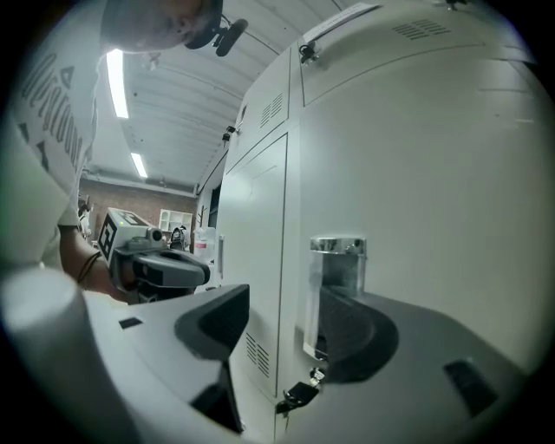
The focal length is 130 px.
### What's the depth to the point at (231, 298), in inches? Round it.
roughly 3 in

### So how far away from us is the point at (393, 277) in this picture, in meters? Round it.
roughly 0.06 m

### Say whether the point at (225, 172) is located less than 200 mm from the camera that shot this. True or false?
false

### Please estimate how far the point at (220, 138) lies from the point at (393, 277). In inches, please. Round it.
roughly 107 in

